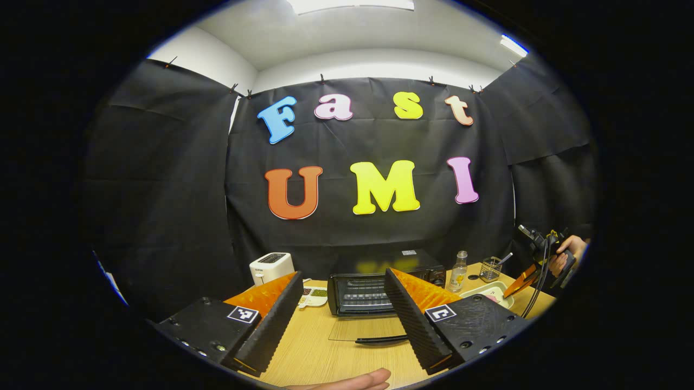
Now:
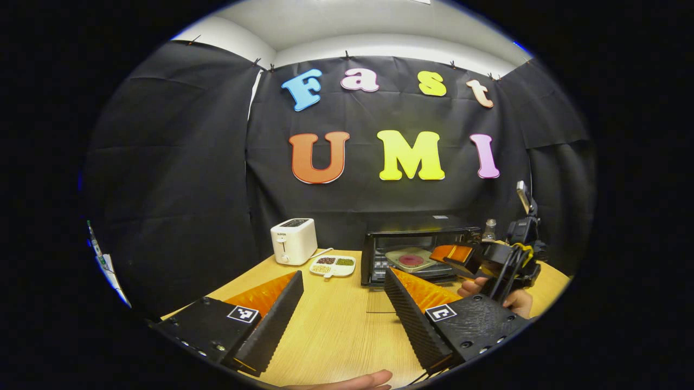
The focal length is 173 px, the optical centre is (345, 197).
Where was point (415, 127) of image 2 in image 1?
[389, 156]
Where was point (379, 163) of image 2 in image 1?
[352, 197]
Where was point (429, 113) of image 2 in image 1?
[404, 139]
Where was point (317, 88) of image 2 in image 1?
[292, 118]
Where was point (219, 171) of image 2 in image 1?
[201, 206]
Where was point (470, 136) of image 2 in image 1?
[447, 161]
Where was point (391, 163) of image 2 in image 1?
[365, 197]
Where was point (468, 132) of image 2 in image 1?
[445, 156]
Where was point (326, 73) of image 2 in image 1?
[301, 101]
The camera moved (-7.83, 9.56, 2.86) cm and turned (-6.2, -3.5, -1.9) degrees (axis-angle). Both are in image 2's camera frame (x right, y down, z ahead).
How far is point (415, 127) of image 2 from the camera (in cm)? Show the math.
In image 1: (389, 156)
Lens distortion: too large to triangulate
Depth by eye ≈ 79.5 cm
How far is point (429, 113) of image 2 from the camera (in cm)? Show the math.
In image 1: (404, 139)
Lens distortion: too large to triangulate
Depth by eye ≈ 78.0 cm
